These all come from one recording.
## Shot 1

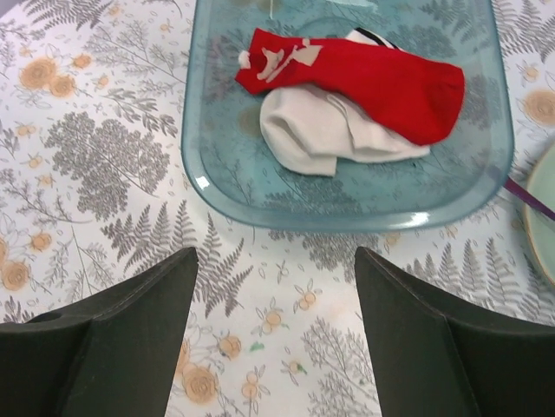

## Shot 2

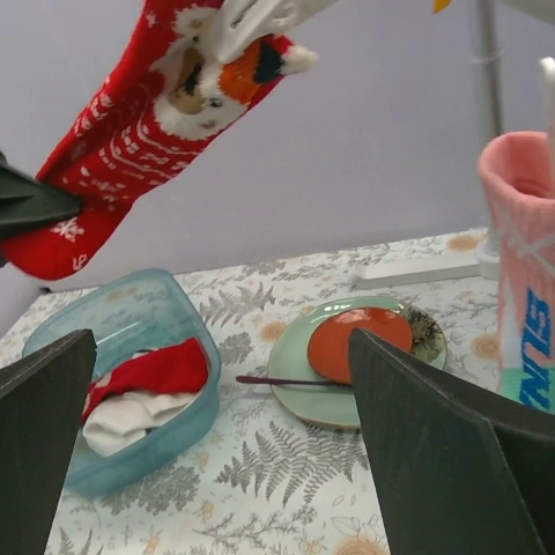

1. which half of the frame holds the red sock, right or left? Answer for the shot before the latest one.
right
